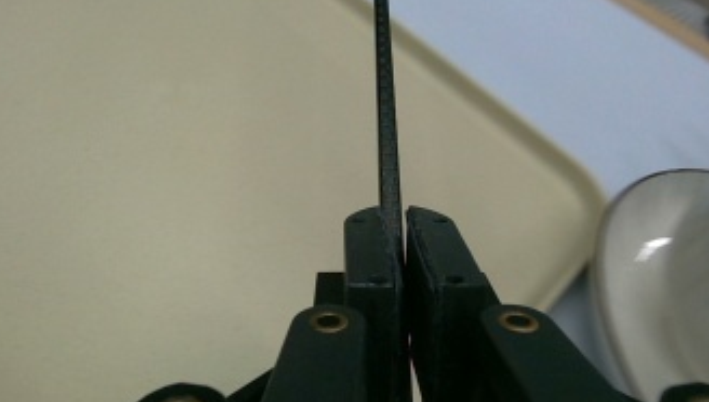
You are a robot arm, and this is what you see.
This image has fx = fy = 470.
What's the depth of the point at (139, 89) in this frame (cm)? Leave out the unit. 22.5
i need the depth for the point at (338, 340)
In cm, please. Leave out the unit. 6.5
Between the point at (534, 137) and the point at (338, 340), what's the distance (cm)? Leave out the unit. 21.4
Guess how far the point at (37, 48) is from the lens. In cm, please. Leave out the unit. 22.8
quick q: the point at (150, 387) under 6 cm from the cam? no
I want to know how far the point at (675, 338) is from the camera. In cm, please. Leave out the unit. 16.5
